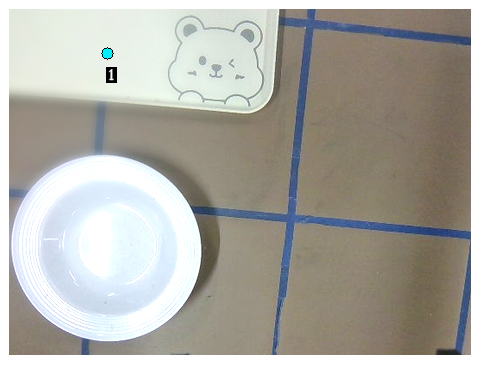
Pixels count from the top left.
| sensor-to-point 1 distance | 485mm |
